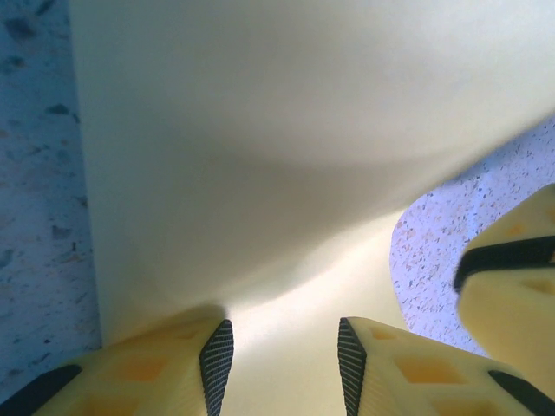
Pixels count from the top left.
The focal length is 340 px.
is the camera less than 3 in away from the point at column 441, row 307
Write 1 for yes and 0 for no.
0
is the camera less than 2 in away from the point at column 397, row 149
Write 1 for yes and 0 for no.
0
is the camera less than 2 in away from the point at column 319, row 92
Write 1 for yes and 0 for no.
0
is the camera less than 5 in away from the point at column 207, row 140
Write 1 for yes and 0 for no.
1
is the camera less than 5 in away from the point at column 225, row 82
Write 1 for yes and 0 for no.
1
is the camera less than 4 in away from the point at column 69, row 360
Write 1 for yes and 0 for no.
1
